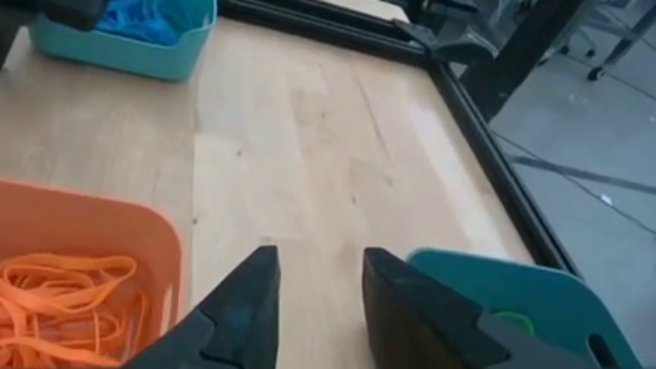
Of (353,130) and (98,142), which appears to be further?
(353,130)

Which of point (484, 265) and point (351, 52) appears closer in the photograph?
point (484, 265)

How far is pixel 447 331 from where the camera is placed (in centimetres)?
7.1

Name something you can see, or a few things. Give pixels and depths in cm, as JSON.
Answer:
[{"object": "turquoise-blue basket", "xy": [128, 27], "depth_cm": 39.5}]

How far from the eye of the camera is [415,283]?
0.291 ft

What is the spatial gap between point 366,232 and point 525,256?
6.08 inches

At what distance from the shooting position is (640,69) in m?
4.344

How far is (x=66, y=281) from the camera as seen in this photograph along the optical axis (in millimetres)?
232

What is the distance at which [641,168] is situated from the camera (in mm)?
2861

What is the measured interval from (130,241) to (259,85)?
0.844 ft

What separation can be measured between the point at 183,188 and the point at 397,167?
20.7cm

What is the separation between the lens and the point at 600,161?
2.741m

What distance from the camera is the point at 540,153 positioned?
2.528 meters

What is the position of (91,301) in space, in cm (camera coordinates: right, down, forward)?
(-11.3, 5.6, 21.9)

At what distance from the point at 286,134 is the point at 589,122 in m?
3.111

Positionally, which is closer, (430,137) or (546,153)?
(430,137)

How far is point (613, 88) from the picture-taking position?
3.746 m

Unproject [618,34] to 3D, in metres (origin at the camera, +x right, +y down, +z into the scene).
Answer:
(2.037, -1.058, 3.642)
